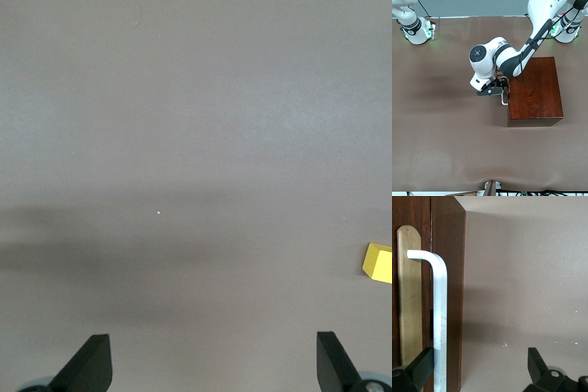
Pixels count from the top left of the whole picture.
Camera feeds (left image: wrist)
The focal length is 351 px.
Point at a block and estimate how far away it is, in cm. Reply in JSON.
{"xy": [385, 264], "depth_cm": 54.7}
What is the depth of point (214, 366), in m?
0.640
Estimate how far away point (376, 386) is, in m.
0.103
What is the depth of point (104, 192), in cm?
59.1
